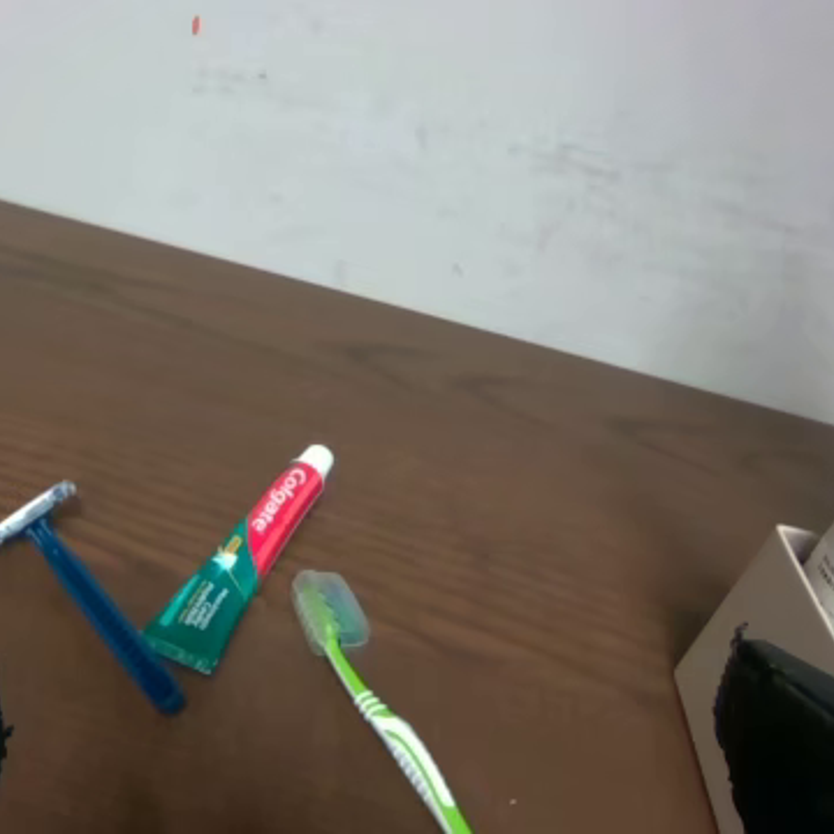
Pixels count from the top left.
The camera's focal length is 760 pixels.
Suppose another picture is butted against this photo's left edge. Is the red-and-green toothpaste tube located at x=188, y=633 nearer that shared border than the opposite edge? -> yes
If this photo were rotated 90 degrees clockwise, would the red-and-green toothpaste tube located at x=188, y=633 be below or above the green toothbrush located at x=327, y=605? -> above
